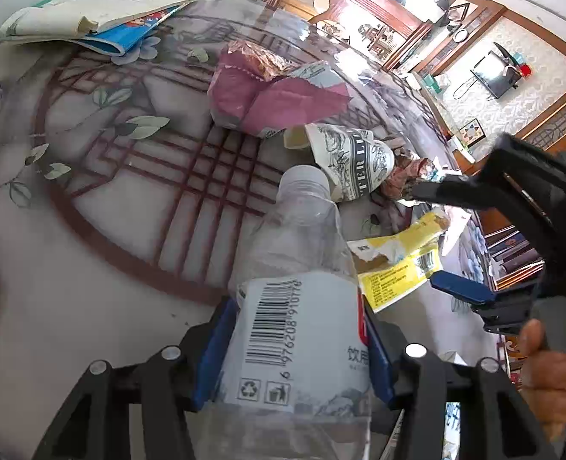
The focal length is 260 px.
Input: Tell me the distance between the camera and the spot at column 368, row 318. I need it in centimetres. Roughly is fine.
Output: 10
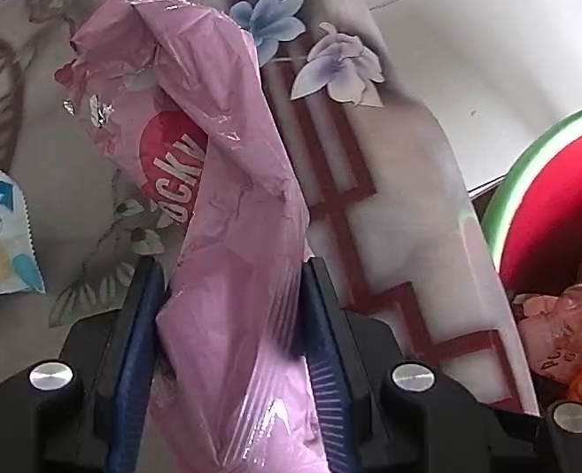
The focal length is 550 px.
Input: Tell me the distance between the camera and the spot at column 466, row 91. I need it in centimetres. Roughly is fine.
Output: 112
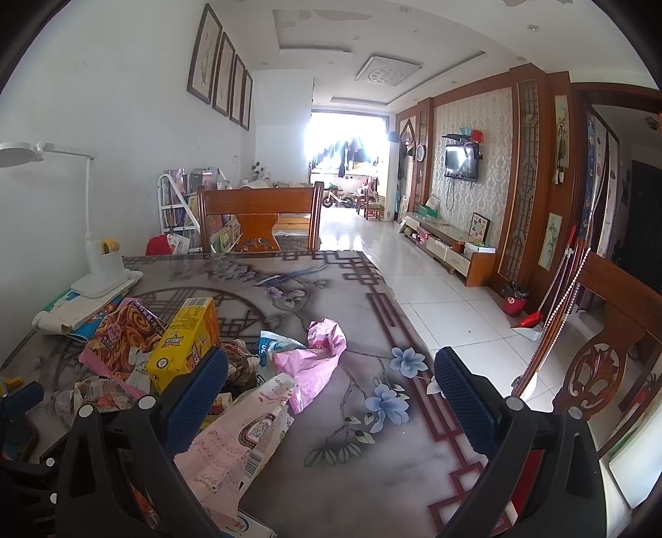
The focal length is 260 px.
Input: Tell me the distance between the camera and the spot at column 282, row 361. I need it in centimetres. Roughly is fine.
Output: 29
